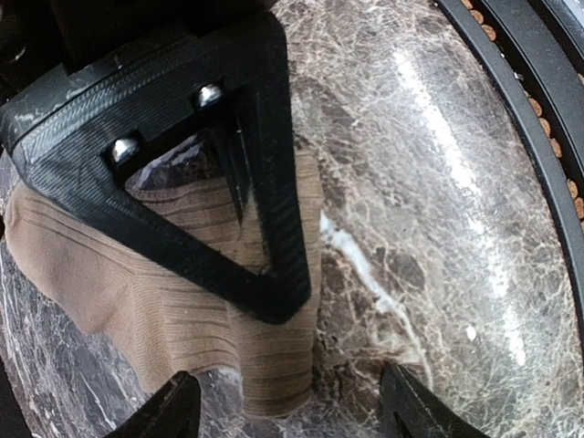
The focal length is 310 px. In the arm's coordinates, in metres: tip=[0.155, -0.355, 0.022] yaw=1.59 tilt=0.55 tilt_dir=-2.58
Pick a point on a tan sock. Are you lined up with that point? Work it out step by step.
Tan sock: at (171, 328)
Spot straight below the gripper: (302, 370)
Error right in the picture: about -0.054 m
Error up in the picture: about 0.012 m
Picture right, in the arm's axes = (cos(yaw), sin(yaw)) = (cos(1.59), sin(1.59)) = (-0.019, 1.000)
Picture up, in the arm's axes = (-sin(yaw), cos(yaw)) = (-1.000, -0.019)
Move = error right * picture right + error up * picture up = -0.054 * (-0.019, 1.000) + 0.012 * (-1.000, -0.019) = (-0.011, -0.054) m
Target = tip + move = (0.155, -0.355) + (-0.011, -0.054) = (0.144, -0.409) m
Length of the move = sqrt((-0.011)^2 + (-0.054)^2) = 0.055 m
Lined up (within 0.02 m)? 0.055 >= 0.02, so no
